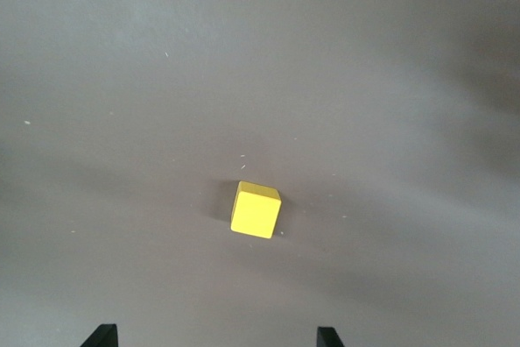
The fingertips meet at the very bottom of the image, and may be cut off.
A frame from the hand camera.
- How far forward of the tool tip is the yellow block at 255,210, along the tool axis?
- 23.1 cm
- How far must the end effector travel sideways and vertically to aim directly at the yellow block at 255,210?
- 2.7 cm to the right, 3.4 cm up
